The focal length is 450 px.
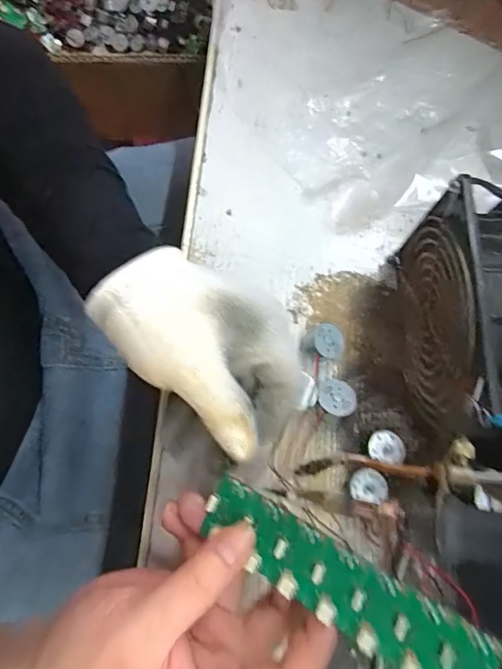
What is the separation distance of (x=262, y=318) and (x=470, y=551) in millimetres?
134

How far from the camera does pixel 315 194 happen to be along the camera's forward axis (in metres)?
0.322

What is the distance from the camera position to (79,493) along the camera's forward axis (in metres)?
0.397

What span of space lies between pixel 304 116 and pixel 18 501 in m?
0.373

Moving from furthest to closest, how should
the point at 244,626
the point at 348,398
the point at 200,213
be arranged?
the point at 200,213 > the point at 348,398 > the point at 244,626

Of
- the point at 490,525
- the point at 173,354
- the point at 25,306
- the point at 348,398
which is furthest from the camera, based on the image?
the point at 25,306

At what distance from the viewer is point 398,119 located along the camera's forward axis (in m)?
0.324

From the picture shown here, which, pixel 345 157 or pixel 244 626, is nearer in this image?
pixel 244 626

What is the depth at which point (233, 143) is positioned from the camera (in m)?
0.324

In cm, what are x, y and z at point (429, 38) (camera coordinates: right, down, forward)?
(14.7, -24.5, 33.1)

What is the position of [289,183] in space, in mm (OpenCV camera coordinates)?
(30, -114, 324)

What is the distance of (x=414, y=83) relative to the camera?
0.328 metres

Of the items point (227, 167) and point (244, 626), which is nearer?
point (244, 626)

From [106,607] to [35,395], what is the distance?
9.41 inches

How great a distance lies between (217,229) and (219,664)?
0.242m

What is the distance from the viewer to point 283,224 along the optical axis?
32.0cm

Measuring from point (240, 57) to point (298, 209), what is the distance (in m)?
0.136

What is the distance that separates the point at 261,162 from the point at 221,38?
4.44 inches

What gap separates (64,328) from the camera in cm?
39.2

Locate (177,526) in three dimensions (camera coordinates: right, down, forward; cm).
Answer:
(-3.5, 9.4, 24.5)

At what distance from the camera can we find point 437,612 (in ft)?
0.653

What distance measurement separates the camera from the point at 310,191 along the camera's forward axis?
322 mm

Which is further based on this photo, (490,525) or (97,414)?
(97,414)
